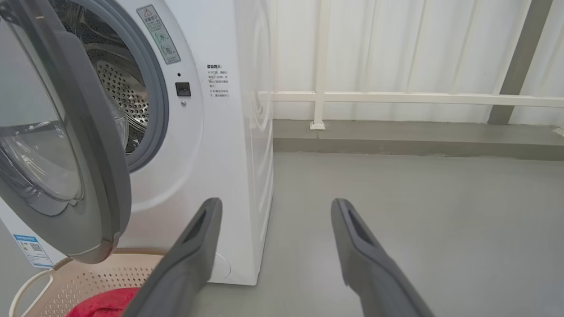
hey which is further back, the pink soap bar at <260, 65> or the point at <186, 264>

Not in view

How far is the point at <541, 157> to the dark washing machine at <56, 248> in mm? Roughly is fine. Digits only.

Not in this picture

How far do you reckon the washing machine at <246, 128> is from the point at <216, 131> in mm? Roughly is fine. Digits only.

51

